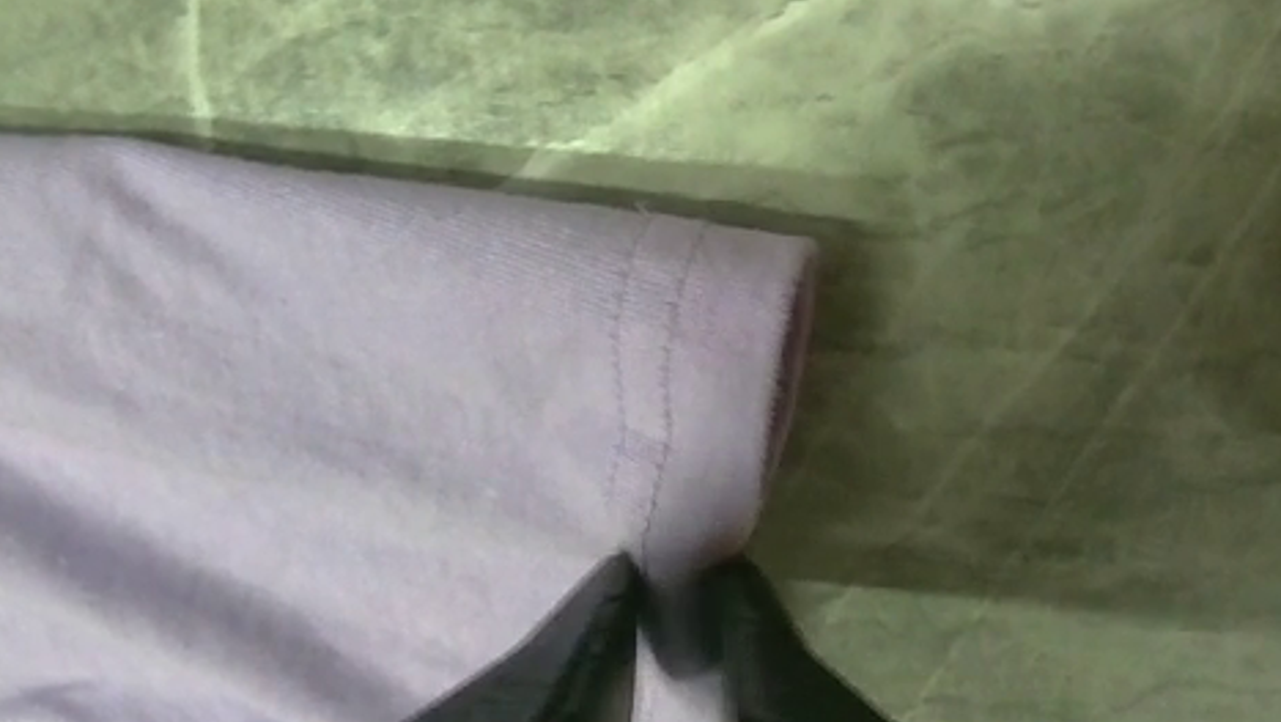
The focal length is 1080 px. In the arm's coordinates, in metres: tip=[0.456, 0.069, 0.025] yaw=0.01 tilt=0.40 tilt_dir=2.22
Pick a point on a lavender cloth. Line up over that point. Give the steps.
Lavender cloth: at (215, 454)
Spot straight below the gripper: (686, 563)
Offset right in the image ≈ -0.071 m
Offset up in the image ≈ 0.010 m
Image right, in the arm's axes = (cos(yaw), sin(yaw)) = (cos(0.01), sin(0.01)) = (1.000, 0.010)
Image up, in the arm's axes = (-sin(yaw), cos(yaw)) = (-0.010, 1.000)
Move = offset right × image right + offset up × image up = -0.071 × (1.000, 0.010) + 0.010 × (-0.010, 1.000) = (-0.071, 0.009) m
Goal = tip + move = (0.456, 0.069) + (-0.071, 0.009) = (0.385, 0.078) m
Distance to move = √((-0.071)² + 0.009²) = 0.072 m
Lined up to begin with (within 0.02 m)? 0.072 ≥ 0.02, so no
